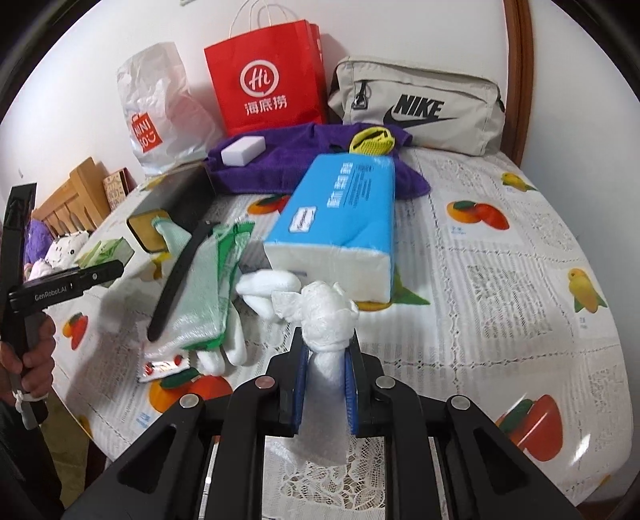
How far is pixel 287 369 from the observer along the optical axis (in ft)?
0.28

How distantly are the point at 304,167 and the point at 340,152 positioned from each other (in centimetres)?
11.5

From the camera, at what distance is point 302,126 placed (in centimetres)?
42.5

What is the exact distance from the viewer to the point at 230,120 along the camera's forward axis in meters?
0.46

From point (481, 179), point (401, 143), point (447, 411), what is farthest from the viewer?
point (401, 143)

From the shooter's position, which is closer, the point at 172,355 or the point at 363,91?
the point at 172,355

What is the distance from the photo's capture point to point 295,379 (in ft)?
0.27

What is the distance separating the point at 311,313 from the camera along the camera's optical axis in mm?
103

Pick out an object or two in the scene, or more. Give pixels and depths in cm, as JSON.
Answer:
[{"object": "blue tissue pack", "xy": [339, 223], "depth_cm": 16.6}, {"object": "crumpled white wad", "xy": [325, 319], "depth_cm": 9.8}]

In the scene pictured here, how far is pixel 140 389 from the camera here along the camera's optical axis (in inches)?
5.85

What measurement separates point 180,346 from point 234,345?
4.5 cm

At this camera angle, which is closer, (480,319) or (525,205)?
(480,319)

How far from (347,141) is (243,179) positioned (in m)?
0.20

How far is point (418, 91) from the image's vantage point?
1.107ft

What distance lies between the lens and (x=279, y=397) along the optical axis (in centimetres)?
7.4

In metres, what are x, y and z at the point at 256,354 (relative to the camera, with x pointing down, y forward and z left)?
(0.061, 0.169, 0.051)

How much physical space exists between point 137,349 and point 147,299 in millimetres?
62

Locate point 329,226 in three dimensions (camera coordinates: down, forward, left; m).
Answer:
(-0.031, 0.166, -0.003)
